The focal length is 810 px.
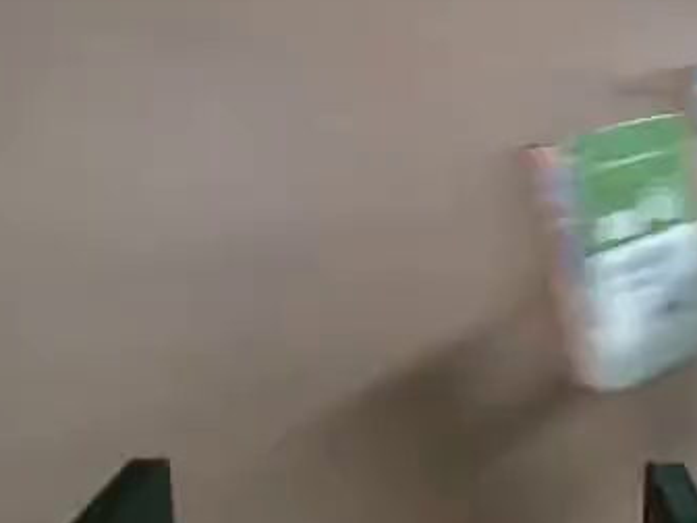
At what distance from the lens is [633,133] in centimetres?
71.0

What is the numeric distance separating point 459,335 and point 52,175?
1.057 ft

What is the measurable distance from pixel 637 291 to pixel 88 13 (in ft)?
1.65

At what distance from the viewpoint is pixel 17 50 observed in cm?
47.5

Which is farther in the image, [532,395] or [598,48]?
[598,48]

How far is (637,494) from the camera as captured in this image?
759 mm

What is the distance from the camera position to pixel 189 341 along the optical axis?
0.53 meters

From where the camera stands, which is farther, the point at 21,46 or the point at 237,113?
the point at 237,113

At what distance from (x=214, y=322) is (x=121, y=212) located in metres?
0.09

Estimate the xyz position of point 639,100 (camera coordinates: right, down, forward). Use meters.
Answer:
(0.296, -0.164, 0.782)

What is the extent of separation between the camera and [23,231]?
0.48 meters

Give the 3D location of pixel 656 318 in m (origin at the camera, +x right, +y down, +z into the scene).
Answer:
(0.286, 0.054, 0.723)

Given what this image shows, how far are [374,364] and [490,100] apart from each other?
24.5 cm

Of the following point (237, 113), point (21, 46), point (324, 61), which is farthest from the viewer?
point (324, 61)

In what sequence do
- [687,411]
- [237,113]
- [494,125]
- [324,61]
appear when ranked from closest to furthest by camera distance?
[237,113]
[324,61]
[494,125]
[687,411]

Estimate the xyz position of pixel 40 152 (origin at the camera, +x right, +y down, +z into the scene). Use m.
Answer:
(-0.174, -0.063, 0.481)

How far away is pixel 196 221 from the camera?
1.735 ft

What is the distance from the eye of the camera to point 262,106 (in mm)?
556

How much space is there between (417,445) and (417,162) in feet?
0.71

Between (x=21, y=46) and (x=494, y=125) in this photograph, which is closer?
(x=21, y=46)

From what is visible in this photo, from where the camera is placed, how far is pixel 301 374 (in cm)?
56.7

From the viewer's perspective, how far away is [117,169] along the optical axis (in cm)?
50.3

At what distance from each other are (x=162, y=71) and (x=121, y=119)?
0.04m
